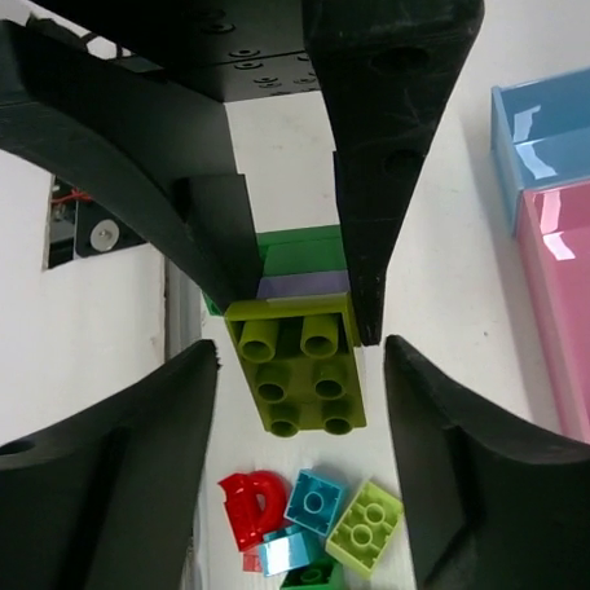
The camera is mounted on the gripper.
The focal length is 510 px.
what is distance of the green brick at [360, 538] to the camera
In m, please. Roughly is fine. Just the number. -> 0.32
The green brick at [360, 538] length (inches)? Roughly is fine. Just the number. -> 2
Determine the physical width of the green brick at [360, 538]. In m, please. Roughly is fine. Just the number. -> 0.03
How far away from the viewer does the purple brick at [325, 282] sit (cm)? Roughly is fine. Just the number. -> 16
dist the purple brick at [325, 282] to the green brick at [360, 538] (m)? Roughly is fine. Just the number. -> 0.22
